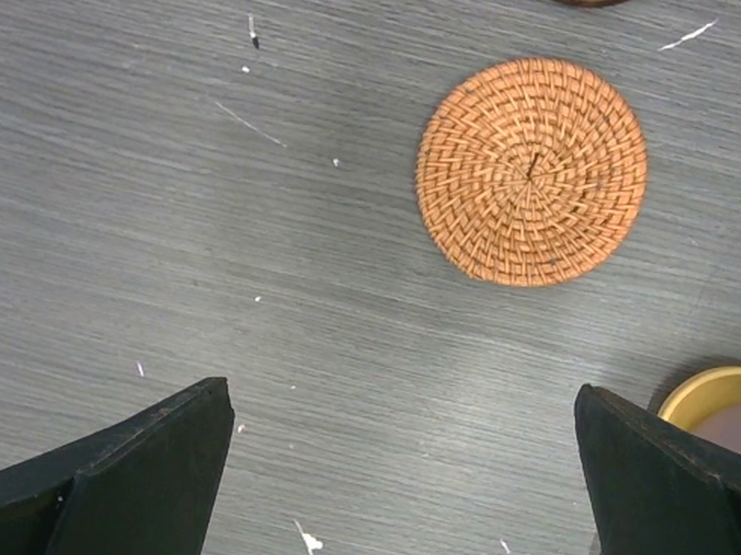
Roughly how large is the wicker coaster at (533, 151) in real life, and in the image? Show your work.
Real size ~ 9.8 cm
Edge pixels: (417, 171), (645, 171)
Size in pixels = 645 - 417 = 228 px
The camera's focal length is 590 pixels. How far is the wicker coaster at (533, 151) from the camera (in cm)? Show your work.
Distance = focal length * real size / size in pixels = 590 * 9.8 / 228 = 25.4 cm
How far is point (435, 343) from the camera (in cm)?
27.8
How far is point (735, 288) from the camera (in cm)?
26.7
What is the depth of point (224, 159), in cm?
26.5
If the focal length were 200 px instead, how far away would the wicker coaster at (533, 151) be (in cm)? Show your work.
Distance = focal length * real size / size in pixels = 200 * 9.8 / 228 = 8.6 cm
